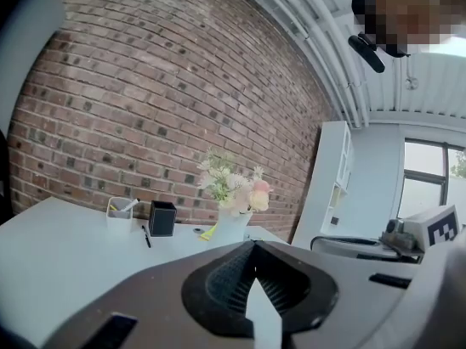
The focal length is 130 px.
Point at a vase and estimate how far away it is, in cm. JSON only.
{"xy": [229, 231], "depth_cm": 25.8}
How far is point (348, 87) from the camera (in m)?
1.19
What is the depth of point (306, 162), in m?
1.24
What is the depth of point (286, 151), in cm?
101.8
